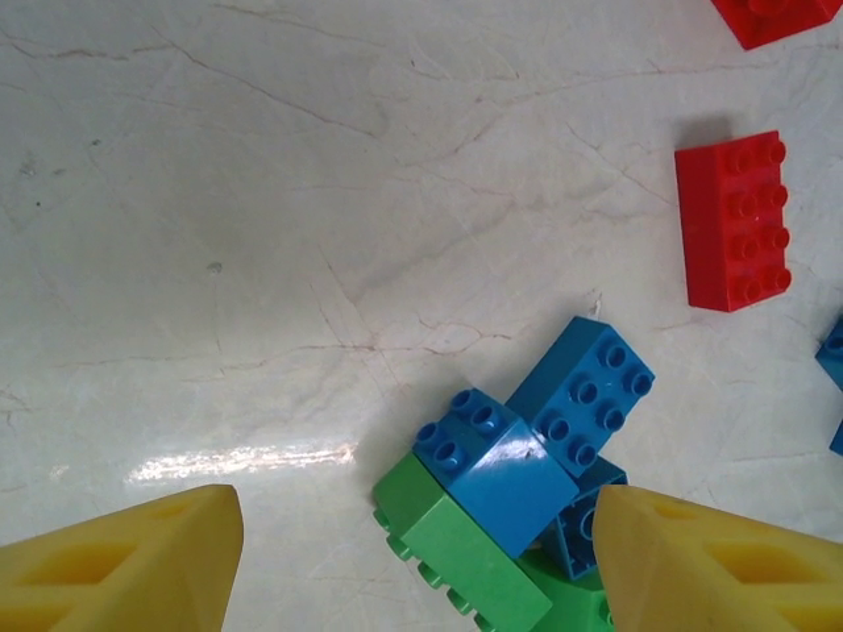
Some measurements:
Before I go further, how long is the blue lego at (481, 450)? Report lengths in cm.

4.8 centimetres

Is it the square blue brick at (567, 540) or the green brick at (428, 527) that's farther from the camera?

The square blue brick

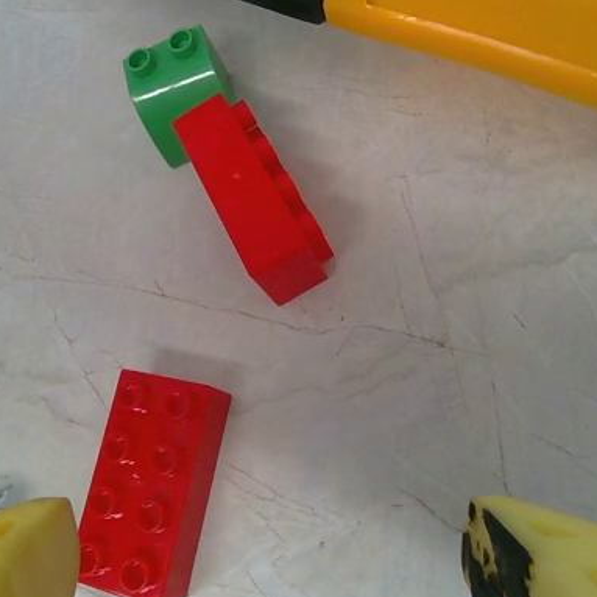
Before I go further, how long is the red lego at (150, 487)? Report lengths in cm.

6.1 centimetres

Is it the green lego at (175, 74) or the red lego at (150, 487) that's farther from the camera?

The green lego

